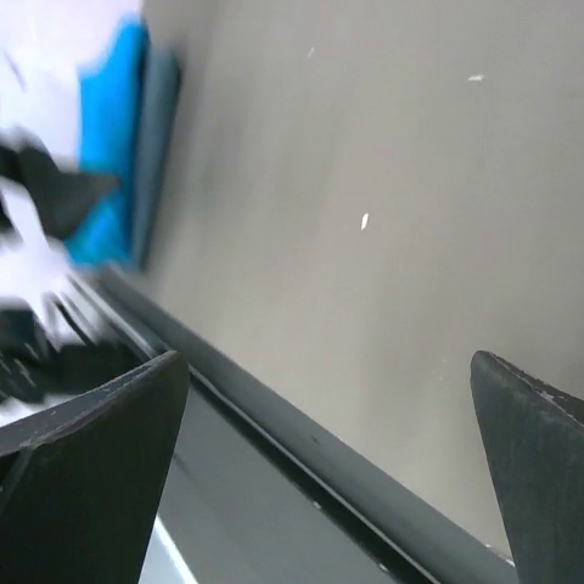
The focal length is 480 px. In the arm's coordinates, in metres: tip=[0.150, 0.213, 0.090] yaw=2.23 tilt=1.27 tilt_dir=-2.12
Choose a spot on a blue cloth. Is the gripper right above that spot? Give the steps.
Blue cloth: at (101, 240)
Spot straight below the gripper: (473, 373)
Offset right in the image: about -0.401 m
Offset up in the image: about 0.154 m
Image right, in the arm's axes = (cos(yaw), sin(yaw)) = (cos(2.23), sin(2.23)) = (-0.612, 0.790)
Image up, in the arm's axes = (-sin(yaw), cos(yaw)) = (-0.790, -0.612)
Move = offset right * image right + offset up * image up = -0.401 * (-0.612, 0.790) + 0.154 * (-0.790, -0.612) = (0.124, -0.411) m
New position = tip + move = (0.150, 0.213) + (0.124, -0.411) = (0.274, -0.198) m
Length of the move = sqrt(0.124^2 + (-0.411)^2) = 0.429 m
Lined up (within 0.02 m)? 0.429 >= 0.02, so no
